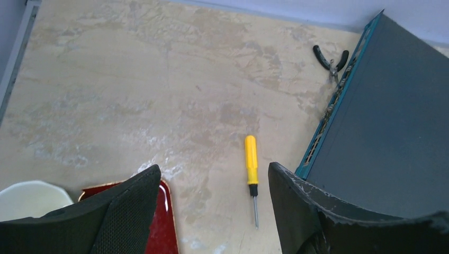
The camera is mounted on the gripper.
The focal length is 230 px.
Determine whether the screwdriver at x=250, y=139 is positioned to the right of the gripper in the frame. Write 1 for yes and 0 for no.
1
I need the approach-axis distance from the fingertips to the screwdriver at x=250, y=139.
16.4 cm
